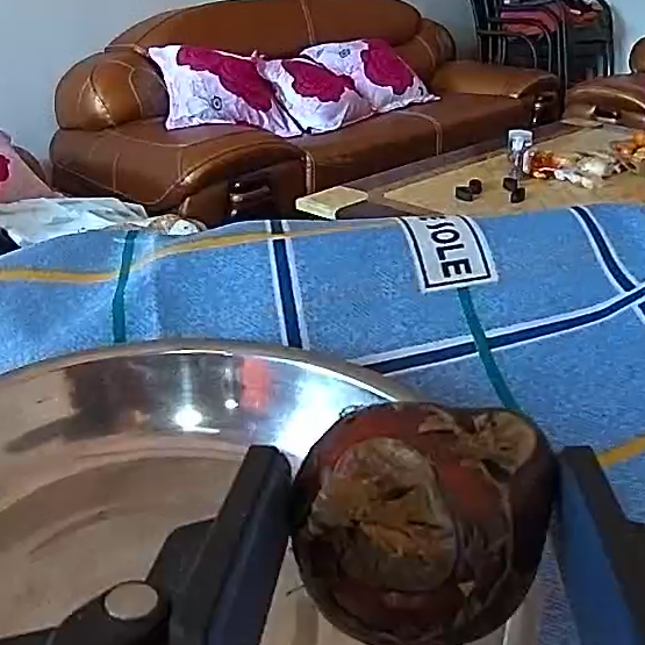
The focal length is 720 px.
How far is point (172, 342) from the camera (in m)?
0.281
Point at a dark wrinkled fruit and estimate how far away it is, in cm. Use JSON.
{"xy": [422, 506], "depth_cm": 10.3}
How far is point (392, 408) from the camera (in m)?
0.119
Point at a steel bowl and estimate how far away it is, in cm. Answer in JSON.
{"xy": [35, 489], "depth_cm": 24.5}
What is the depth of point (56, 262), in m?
0.319
